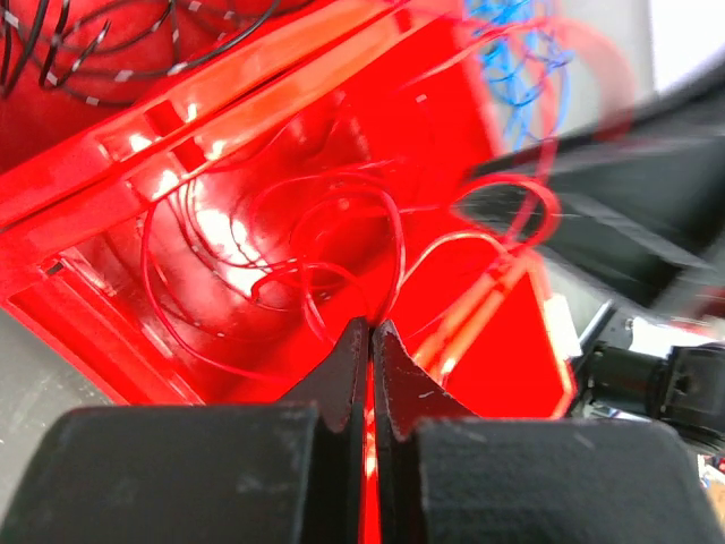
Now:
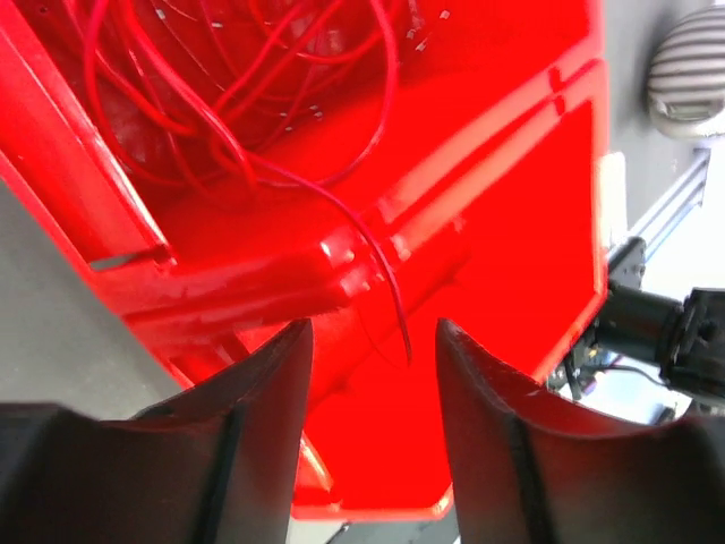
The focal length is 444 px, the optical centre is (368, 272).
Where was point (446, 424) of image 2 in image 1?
on the gripper
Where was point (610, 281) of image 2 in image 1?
[597, 342]
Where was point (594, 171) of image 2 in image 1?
[541, 312]
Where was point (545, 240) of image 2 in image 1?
[517, 352]
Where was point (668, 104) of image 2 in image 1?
hidden
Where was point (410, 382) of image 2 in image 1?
hidden
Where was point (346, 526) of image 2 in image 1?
out of view
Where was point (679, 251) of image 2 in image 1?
hidden
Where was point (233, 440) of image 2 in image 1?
on the gripper
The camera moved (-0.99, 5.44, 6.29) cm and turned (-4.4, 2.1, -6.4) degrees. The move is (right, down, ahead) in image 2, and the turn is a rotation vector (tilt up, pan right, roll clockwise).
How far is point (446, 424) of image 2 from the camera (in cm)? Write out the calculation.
Match in image 1: it moves with the camera, so can't triangulate
Depth by eye ≈ 11.8 cm
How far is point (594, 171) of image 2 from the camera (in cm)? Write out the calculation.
Match in image 1: (541, 312)
Lens distortion: small
Without the rotation = (541, 312) rotated by (4.4, -2.1, 6.4) degrees = (518, 295)
Disparity in y = 295 − 171 = 124 px
Pixels from centre = 295 − 272 = 23 px
Depth = (focal length × move down − pixels from centre × move ahead) / disparity = (444 × 5.44 − 23 × 6.29) / 124 = (2415.36 − 144.67) / 124 = 2270.69 / 124 = 18.3 cm
